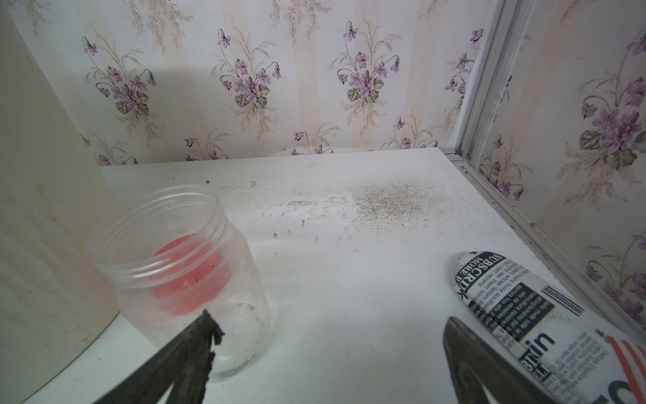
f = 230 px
How far does the TCP still need to travel forward to reach the level of the jar?
About 2.5 centimeters.
In the robot's wrist image, does the tool tip move up or down to aim at the jar?
The answer is up.
What lateral correction lines the TCP up with the jar?
Should be 8.2 centimeters left.
